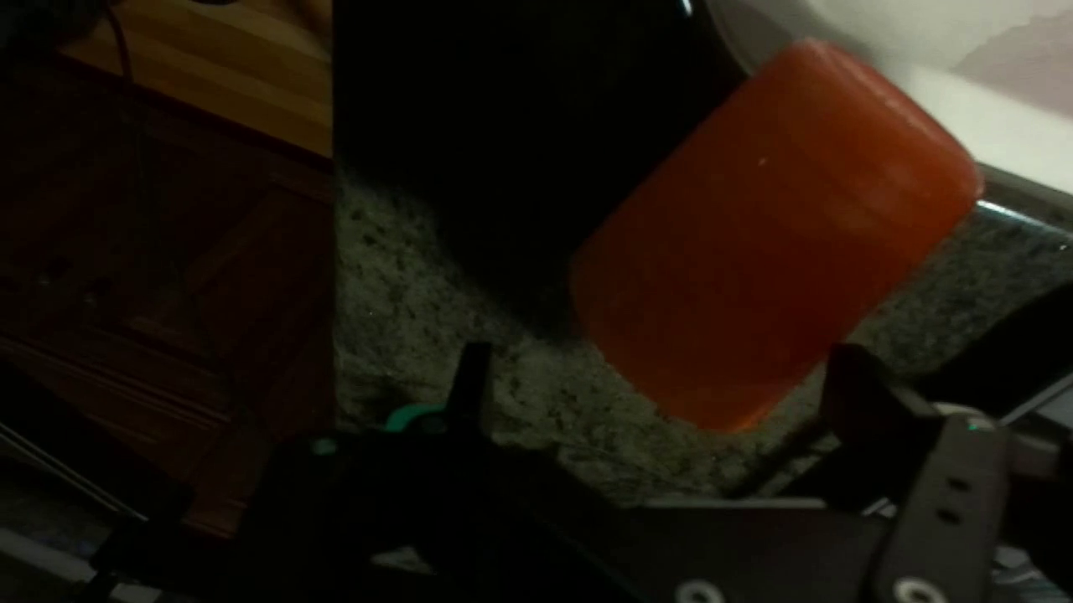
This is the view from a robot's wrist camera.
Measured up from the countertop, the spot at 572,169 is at 0.000 m.
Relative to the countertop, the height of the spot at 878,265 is 0.063 m.
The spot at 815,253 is 0.065 m above the countertop.
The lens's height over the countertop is 0.183 m.
